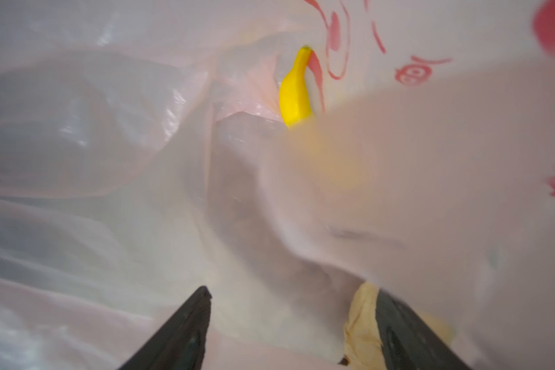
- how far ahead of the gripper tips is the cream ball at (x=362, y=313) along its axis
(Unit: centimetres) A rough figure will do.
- Around 5 cm.
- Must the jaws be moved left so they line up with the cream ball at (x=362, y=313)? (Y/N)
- N.
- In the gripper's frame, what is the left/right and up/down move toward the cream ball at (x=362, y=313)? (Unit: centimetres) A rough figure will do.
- Right 6 cm, down 9 cm.
